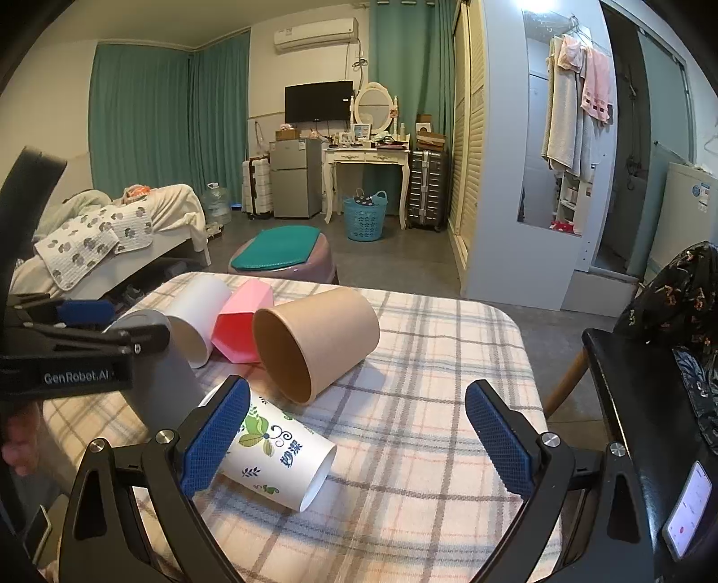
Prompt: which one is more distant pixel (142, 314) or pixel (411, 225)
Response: pixel (411, 225)

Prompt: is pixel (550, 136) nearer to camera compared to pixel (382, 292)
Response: no

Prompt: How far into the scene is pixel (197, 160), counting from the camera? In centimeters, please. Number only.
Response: 294

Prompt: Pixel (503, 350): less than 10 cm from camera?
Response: no

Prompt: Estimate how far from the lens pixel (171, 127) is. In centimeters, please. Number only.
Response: 236

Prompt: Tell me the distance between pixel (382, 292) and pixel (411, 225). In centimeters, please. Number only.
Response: 221

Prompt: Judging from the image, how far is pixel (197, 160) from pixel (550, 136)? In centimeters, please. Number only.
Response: 388

